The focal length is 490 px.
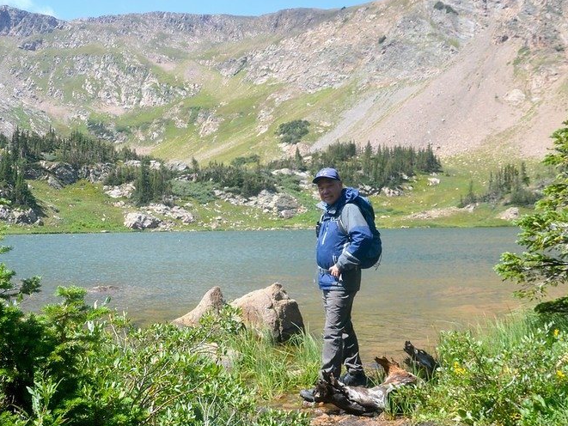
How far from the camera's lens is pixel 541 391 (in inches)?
206

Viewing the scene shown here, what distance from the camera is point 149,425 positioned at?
4.03 metres

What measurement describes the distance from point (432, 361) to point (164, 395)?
5.29 meters

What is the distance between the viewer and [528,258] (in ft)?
28.2

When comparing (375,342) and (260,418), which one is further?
(375,342)

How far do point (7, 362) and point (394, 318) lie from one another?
53.7 feet

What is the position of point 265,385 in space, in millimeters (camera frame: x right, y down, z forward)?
(-320, 2905, 8210)

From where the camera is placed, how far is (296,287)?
28899 millimetres

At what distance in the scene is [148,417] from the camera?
4108 millimetres

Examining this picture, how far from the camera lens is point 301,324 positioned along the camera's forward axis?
14071 millimetres

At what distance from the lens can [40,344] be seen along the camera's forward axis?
3.77 m

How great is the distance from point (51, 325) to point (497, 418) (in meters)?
4.63

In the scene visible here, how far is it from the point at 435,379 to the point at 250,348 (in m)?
3.73

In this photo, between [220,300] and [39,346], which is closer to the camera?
[39,346]

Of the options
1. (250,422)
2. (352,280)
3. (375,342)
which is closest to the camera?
(250,422)

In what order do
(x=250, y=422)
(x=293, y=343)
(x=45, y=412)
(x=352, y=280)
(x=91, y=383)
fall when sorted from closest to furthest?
(x=45, y=412)
(x=91, y=383)
(x=250, y=422)
(x=352, y=280)
(x=293, y=343)

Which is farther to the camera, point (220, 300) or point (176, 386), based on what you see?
point (220, 300)

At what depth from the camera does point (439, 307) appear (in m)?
21.3

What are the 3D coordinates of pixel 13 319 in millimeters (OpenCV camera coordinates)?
(-2067, 817, 3698)

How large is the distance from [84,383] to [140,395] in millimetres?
611

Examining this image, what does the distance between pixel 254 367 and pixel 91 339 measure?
5.23 meters

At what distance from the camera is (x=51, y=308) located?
3971mm

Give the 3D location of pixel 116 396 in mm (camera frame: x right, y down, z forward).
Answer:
(-1325, 1451, 3840)
